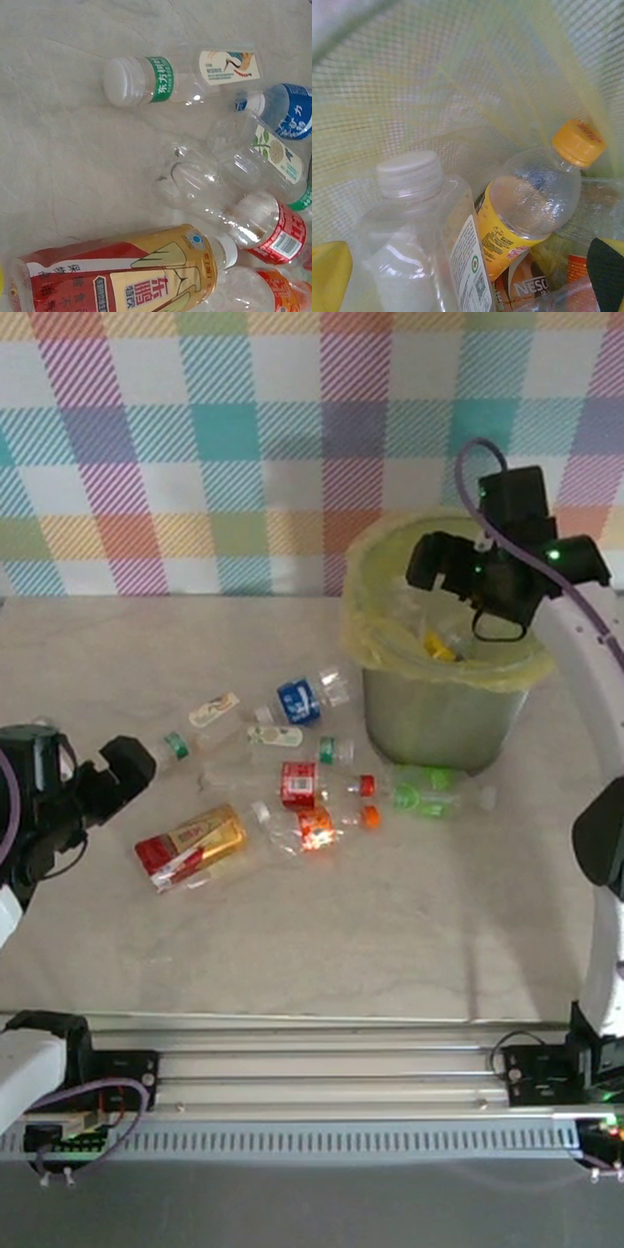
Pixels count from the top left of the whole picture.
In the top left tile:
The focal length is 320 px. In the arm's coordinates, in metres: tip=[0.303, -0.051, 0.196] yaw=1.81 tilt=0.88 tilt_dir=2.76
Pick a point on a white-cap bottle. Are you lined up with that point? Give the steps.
White-cap bottle: at (157, 80)
Spot straight below the gripper: (21, 239)
Error right in the picture ≈ 0.083 m
Error up in the picture ≈ 0.126 m
Picture right, in the arm's axes = (cos(yaw), sin(yaw)) = (cos(1.81), sin(1.81)) = (-0.237, 0.972)
Picture up, in the arm's axes = (-sin(yaw), cos(yaw)) = (-0.972, -0.237)
Move = error right * picture right + error up * picture up = 0.083 * (-0.237, 0.972) + 0.126 * (-0.972, -0.237) = (-0.142, 0.051) m
Target = tip + move = (0.303, -0.051) + (-0.142, 0.051) = (0.161, 0.000) m
Length of the move = sqrt((-0.142)^2 + 0.051^2) = 0.151 m
Lined up (within 0.02 m)? 0.151 >= 0.02, so no
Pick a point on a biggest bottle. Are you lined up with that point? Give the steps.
Biggest bottle: at (124, 284)
Spot straight below the gripper: (21, 239)
Error right in the picture ≈ 0.049 m
Error up in the picture ≈ -0.025 m
Picture right, in the arm's axes = (cos(yaw), sin(yaw)) = (cos(1.81), sin(1.81)) = (-0.237, 0.972)
Picture up, in the arm's axes = (-sin(yaw), cos(yaw)) = (-0.972, -0.237)
Move = error right * picture right + error up * picture up = 0.049 * (-0.237, 0.972) + (-0.025) * (-0.972, -0.237) = (0.013, 0.054) m
Target = tip + move = (0.303, -0.051) + (0.013, 0.054) = (0.316, 0.003) m
Length of the move = sqrt(0.013^2 + 0.054^2) = 0.056 m
Lined up (within 0.02 m)? 0.056 >= 0.02, so no
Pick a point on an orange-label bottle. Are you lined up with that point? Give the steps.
Orange-label bottle: at (271, 301)
Spot straight below the gripper: (21, 239)
Error right in the picture ≈ 0.203 m
Error up in the picture ≈ -0.059 m
Picture right, in the arm's axes = (cos(yaw), sin(yaw)) = (cos(1.81), sin(1.81)) = (-0.237, 0.972)
Picture up, in the arm's axes = (-sin(yaw), cos(yaw)) = (-0.972, -0.237)
Move = error right * picture right + error up * picture up = 0.203 * (-0.237, 0.972) + (-0.059) * (-0.972, -0.237) = (0.009, 0.211) m
Target = tip + move = (0.303, -0.051) + (0.009, 0.211) = (0.312, 0.160) m
Length of the move = sqrt(0.009^2 + 0.211^2) = 0.211 m
Lined up (within 0.02 m)? 0.211 >= 0.02, so no
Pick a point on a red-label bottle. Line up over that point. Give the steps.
Red-label bottle: at (275, 231)
Spot straight below the gripper: (21, 239)
Error right in the picture ≈ 0.210 m
Error up in the picture ≈ 0.002 m
Picture right, in the arm's axes = (cos(yaw), sin(yaw)) = (cos(1.81), sin(1.81)) = (-0.237, 0.972)
Picture up, in the arm's axes = (-sin(yaw), cos(yaw)) = (-0.972, -0.237)
Move = error right * picture right + error up * picture up = 0.210 * (-0.237, 0.972) + 0.002 * (-0.972, -0.237) = (-0.052, 0.204) m
Target = tip + move = (0.303, -0.051) + (-0.052, 0.204) = (0.251, 0.153) m
Length of the move = sqrt((-0.052)^2 + 0.204^2) = 0.211 m
Lined up before the move (within 0.02 m)? 0.211 >= 0.02, so no
